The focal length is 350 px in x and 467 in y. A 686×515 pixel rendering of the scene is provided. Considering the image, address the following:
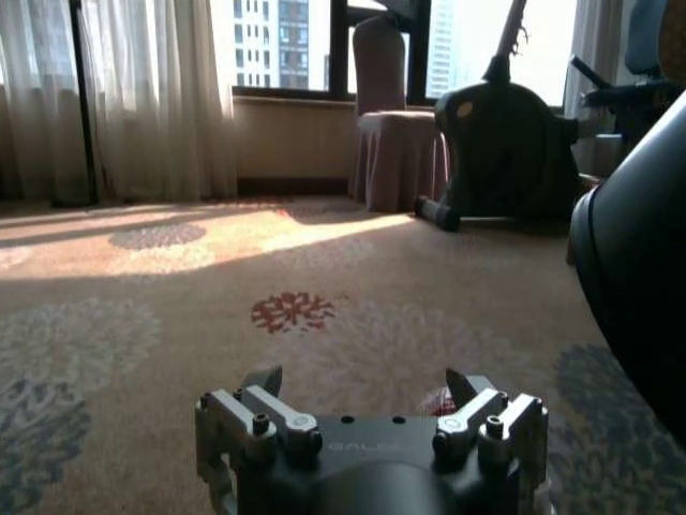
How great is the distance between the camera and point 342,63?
8.022 feet

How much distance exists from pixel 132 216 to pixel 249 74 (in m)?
1.061

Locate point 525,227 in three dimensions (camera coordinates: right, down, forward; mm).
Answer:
(890, -123, 1723)

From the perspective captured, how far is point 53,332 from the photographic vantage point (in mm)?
754

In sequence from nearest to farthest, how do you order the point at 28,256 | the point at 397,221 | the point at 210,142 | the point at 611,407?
the point at 611,407, the point at 28,256, the point at 397,221, the point at 210,142

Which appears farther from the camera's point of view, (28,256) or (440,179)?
(440,179)

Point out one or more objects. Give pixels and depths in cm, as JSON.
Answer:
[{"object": "wad", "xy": [438, 405], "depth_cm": 58.0}]

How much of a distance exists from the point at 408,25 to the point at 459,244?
5.291 feet

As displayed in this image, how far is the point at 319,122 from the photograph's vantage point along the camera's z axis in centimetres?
231.2

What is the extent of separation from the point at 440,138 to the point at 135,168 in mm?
1795

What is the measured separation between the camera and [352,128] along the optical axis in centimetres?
236.2

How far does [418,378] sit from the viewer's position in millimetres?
646

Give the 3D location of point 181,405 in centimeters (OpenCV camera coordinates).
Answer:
(-27.0, 17.6, 56.7)

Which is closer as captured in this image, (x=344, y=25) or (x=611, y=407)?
(x=611, y=407)

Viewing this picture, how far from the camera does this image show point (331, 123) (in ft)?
7.631

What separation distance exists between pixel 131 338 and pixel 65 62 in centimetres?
189.2

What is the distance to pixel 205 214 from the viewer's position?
179.3 cm

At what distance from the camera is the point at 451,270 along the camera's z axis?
1.157m
